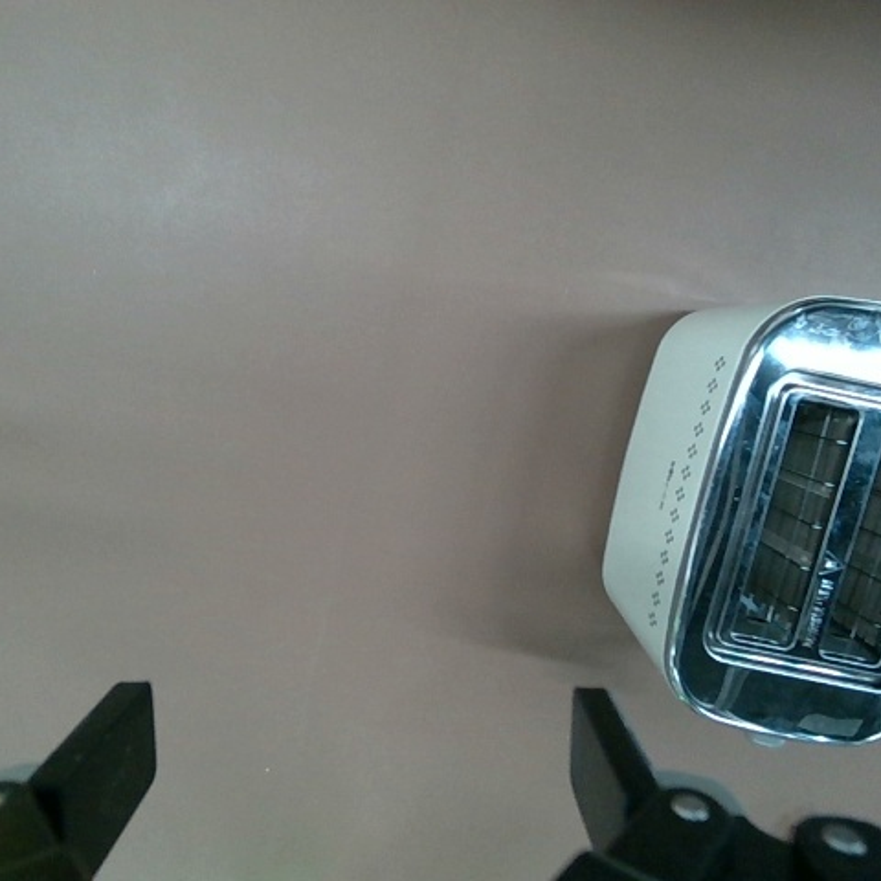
**Which way is the toaster from the gripper, left or right?**
right

**Would the toaster remain out ahead of the end effector after it moves 40 centimeters forward? (Y/N)**
N

